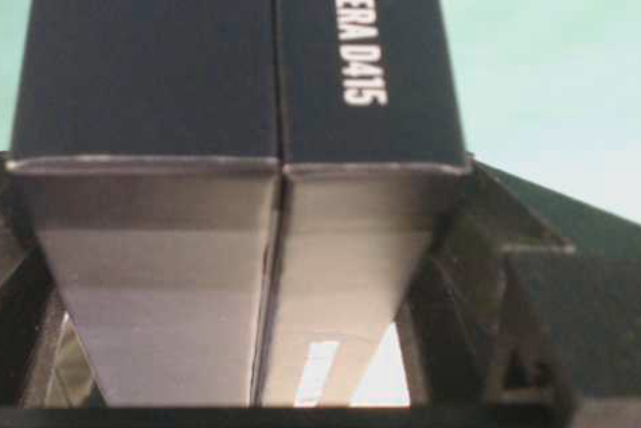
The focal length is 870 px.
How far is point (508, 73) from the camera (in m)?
0.444
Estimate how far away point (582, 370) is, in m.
0.078
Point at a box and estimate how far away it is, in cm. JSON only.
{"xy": [145, 154], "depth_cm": 8.8}
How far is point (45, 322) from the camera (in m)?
0.129
